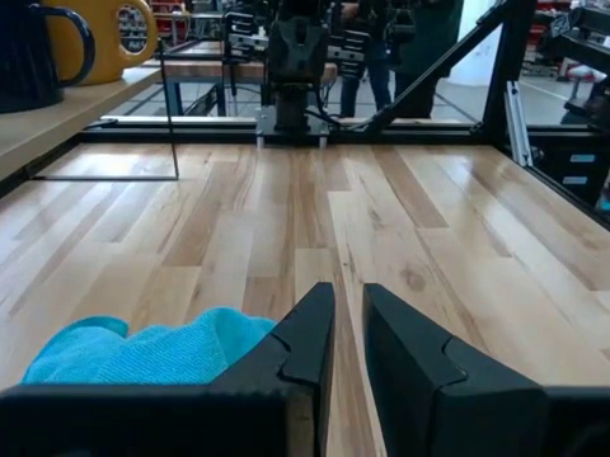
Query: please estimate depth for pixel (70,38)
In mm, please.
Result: Close to 374 mm.
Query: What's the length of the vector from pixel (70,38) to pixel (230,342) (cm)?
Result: It comes to 31.3 cm.
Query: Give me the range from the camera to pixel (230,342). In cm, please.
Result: It's about 26.3 cm away.
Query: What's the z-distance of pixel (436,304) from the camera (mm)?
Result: 347 mm, roughly.
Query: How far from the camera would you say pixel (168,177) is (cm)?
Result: That's 58.9 cm.
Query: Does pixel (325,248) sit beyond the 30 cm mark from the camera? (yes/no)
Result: Yes
